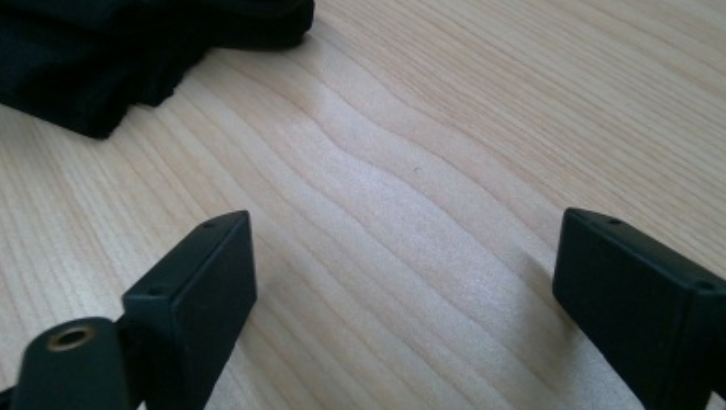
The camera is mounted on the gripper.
est. distance the glove at pixel column 114, row 45 to point column 200, row 315: 10.3 centimetres
the glove at pixel column 114, row 45 camera range: 12.5 centimetres
depth reading for point column 366, row 79: 13.9 centimetres
depth at point column 689, row 271: 6.1 centimetres
